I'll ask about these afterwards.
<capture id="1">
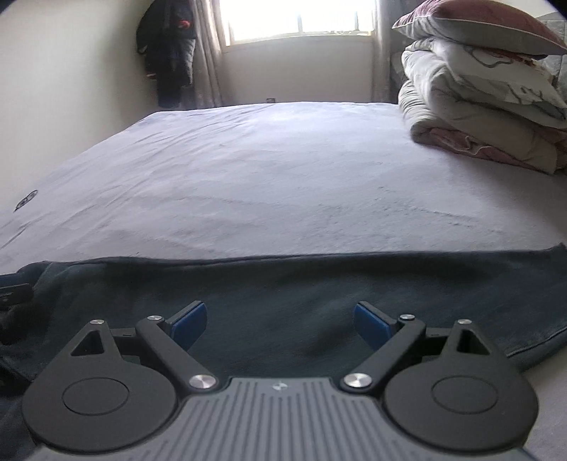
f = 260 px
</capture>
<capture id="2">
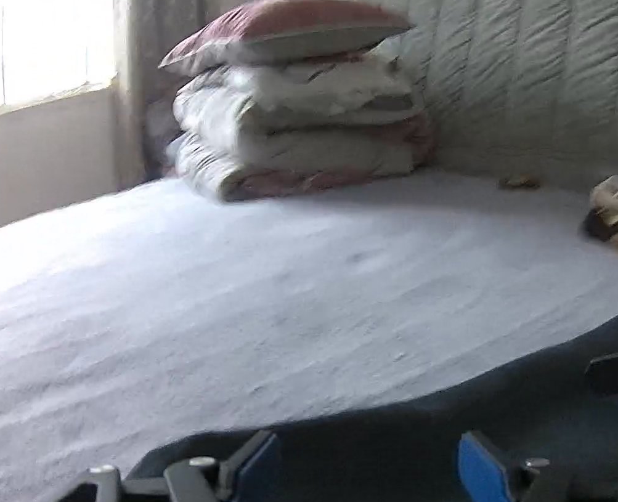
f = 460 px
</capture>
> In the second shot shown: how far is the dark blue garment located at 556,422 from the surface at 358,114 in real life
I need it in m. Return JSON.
{"value_m": 0.83}
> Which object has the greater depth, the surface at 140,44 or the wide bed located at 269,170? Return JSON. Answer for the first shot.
{"value": "surface at 140,44"}
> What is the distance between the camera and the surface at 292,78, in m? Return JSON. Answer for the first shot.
{"value_m": 1.87}
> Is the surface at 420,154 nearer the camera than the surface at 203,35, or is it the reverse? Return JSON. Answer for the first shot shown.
{"value": "surface at 420,154"}
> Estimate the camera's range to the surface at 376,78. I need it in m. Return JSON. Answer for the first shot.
{"value_m": 1.66}
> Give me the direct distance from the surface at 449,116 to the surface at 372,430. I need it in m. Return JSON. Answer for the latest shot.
{"value_m": 1.03}
